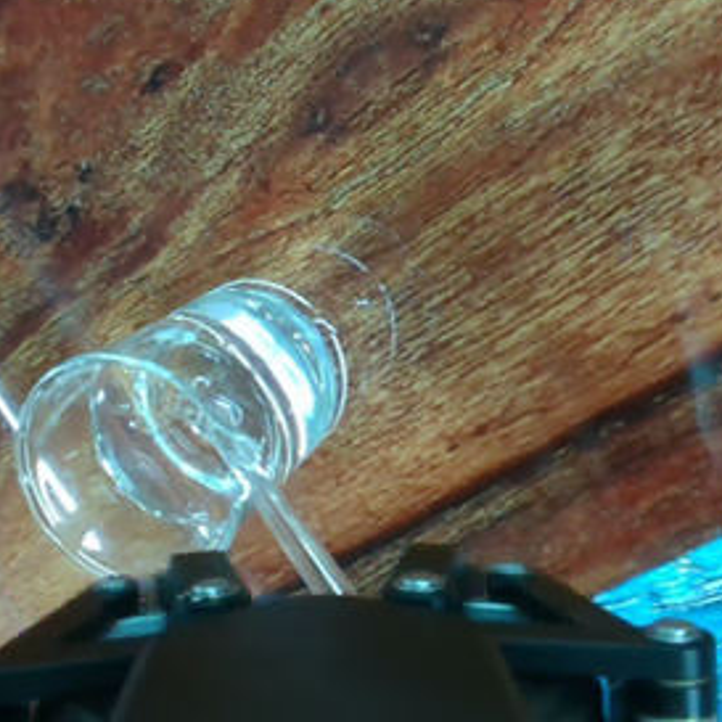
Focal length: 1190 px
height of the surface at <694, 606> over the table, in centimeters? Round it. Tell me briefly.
It's 0 centimeters up.
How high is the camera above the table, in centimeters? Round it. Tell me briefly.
The camera is at 44 centimeters.
